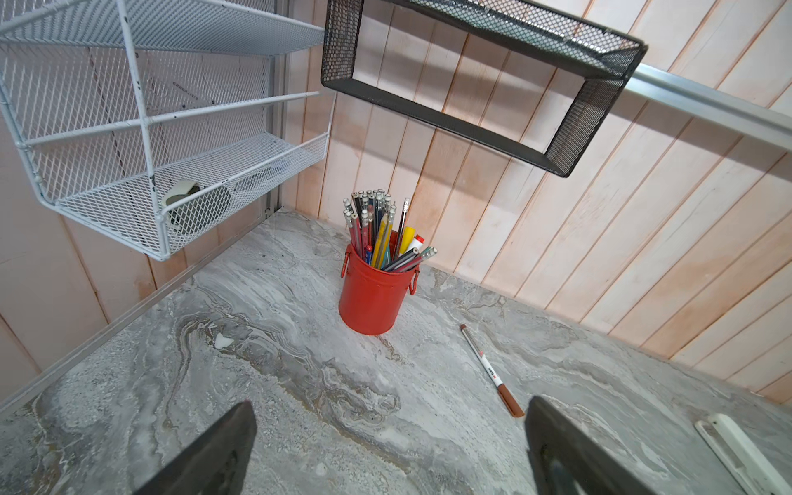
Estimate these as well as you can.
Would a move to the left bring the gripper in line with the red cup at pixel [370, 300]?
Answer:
Yes.
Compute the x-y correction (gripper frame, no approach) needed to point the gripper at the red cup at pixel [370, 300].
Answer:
2.4cm left, then 12.5cm down.
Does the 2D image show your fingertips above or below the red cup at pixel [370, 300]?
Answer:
Below.
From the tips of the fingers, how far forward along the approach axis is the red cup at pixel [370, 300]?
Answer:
23.3cm.
